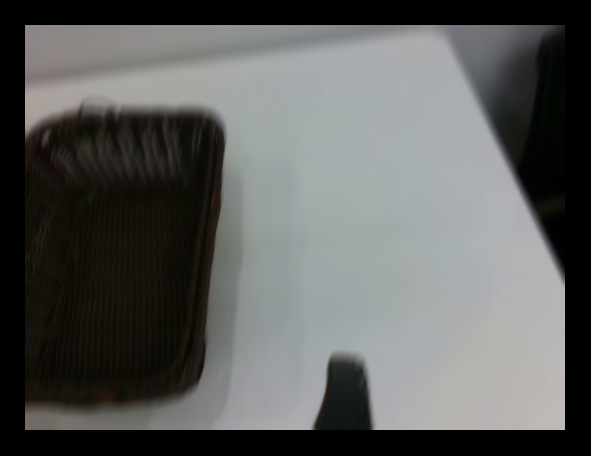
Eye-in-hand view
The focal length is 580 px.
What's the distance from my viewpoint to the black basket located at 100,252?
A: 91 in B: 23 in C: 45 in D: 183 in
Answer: B
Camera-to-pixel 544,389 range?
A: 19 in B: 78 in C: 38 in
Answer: A
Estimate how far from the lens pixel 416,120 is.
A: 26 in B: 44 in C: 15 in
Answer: A
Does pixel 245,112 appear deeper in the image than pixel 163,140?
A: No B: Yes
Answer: B
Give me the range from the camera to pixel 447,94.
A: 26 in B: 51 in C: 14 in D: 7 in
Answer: A
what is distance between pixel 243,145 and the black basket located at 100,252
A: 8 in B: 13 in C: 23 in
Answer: A
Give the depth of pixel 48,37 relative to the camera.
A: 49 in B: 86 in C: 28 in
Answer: C
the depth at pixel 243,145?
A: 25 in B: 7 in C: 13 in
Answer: A
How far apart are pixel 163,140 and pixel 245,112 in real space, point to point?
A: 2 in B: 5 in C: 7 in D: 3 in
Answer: B
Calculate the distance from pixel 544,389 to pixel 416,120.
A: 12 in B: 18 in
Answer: A
